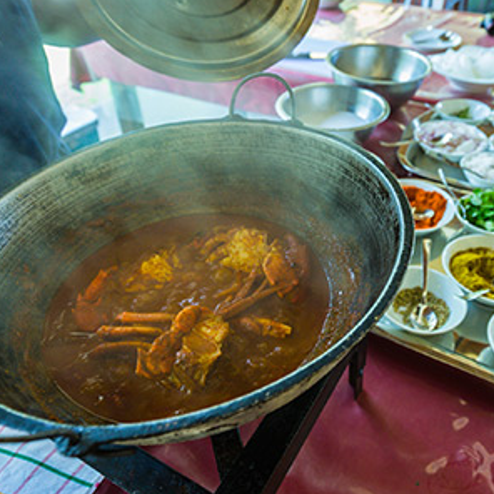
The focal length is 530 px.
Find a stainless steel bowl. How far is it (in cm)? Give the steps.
Position in the image: (336, 109)
Endpoints: (276, 100), (388, 115)
Apparent size = √((388 - 276)² + (115 - 100)²) = 113 px
True size ≈ 16.2 cm
Distance = focal length × true size / apparent size = 530 × 16.2 / 113 = 76.0 cm
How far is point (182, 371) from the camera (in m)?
0.372
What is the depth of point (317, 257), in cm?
46.3
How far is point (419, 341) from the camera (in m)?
0.475
